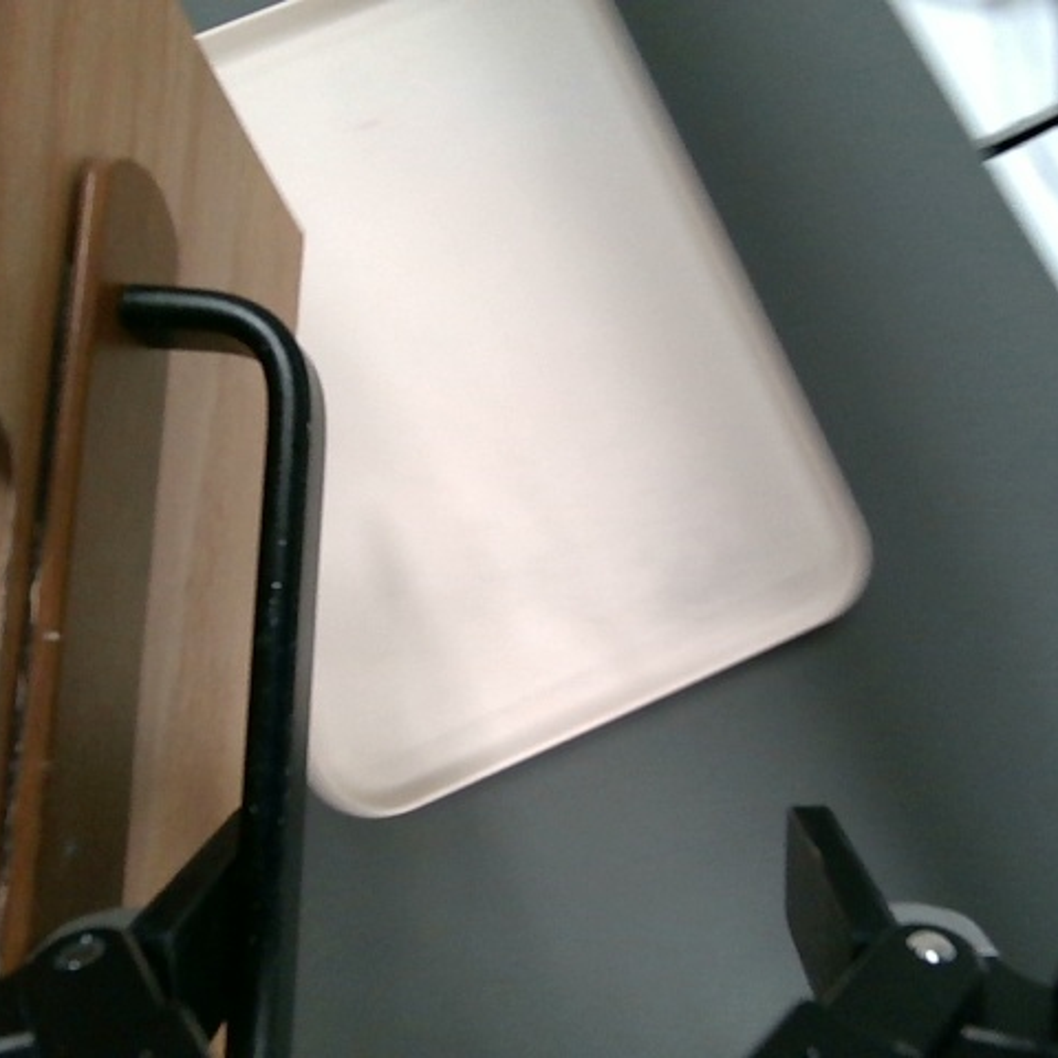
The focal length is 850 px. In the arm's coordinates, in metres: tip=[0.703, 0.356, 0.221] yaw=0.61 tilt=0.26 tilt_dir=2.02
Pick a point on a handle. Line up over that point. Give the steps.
Handle: at (278, 662)
Going straight down, the gripper lands at: (542, 714)
Gap right in the picture ≈ -0.035 m
Gap up in the picture ≈ 0.030 m
Picture right, in the arm's axes = (cos(yaw), sin(yaw)) = (cos(0.61), sin(0.61)) = (0.820, 0.573)
Picture up, in the arm's axes = (-sin(yaw), cos(yaw)) = (-0.573, 0.820)
Move = gap right × picture right + gap up × picture up = -0.035 × (0.820, 0.573) + 0.030 × (-0.573, 0.820) = (-0.046, 0.005) m
Goal = tip + move = (0.703, 0.356) + (-0.046, 0.005) = (0.657, 0.361) m
Length of the move = √((-0.046)² + 0.005²) = 0.046 m
Lined up before moving (within 0.02 m)? 0.046 ≥ 0.02, so no
